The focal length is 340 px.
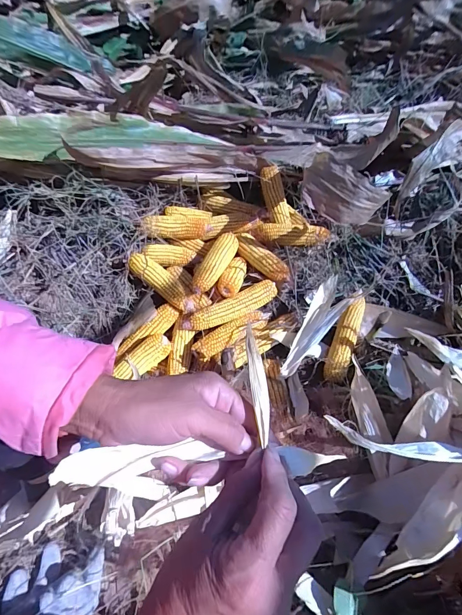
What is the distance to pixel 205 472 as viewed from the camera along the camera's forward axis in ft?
0.75

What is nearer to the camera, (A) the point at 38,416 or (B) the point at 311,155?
(A) the point at 38,416

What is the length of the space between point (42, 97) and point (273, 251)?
2.209ft

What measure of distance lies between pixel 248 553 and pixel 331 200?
58.1 centimetres

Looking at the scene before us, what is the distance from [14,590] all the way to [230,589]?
544 millimetres

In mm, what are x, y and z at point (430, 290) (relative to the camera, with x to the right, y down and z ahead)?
(490, -41, 825)

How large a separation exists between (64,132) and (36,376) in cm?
70.3

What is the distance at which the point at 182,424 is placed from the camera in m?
0.21

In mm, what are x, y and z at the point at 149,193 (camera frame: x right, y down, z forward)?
(-203, -283, 834)

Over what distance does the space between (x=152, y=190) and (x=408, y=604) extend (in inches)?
36.43

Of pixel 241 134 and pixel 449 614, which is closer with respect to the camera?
pixel 449 614

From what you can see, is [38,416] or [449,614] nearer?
[38,416]

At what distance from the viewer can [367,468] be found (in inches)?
22.81

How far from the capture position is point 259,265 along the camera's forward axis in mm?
765

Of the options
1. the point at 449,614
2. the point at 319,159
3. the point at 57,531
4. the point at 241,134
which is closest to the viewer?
the point at 449,614

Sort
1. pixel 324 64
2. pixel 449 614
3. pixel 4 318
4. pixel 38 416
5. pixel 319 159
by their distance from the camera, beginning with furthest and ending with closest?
pixel 324 64 > pixel 319 159 > pixel 449 614 > pixel 4 318 > pixel 38 416

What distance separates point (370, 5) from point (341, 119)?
2.310ft

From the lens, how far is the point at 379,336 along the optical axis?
76.2 centimetres

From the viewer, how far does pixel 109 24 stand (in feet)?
3.59

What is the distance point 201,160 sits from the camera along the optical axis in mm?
778

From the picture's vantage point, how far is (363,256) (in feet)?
2.82

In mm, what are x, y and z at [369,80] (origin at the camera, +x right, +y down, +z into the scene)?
(547, -895, 1321)

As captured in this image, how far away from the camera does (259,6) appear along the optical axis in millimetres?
1245
